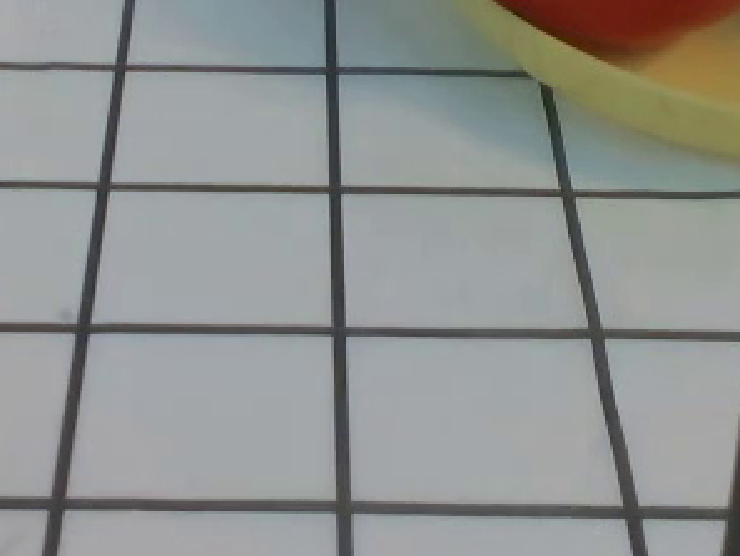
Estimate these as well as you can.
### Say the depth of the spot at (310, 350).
0.283 meters.

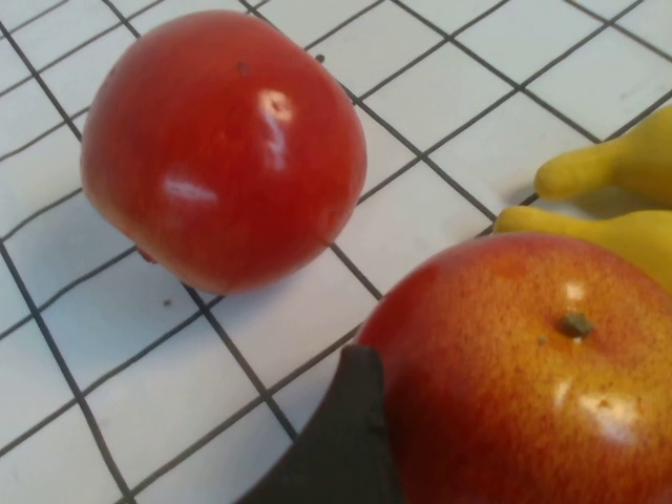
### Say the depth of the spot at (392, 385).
0.108 meters.

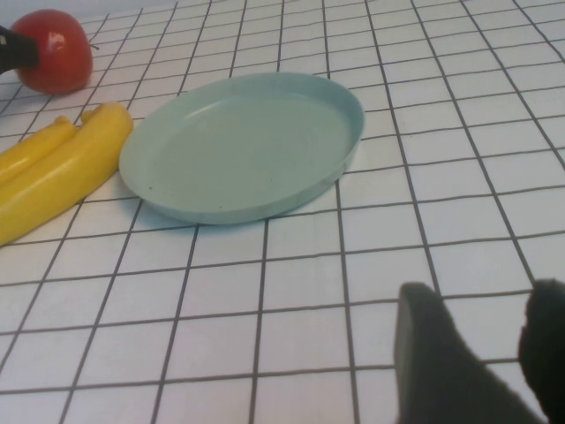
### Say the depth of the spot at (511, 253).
0.306 meters.

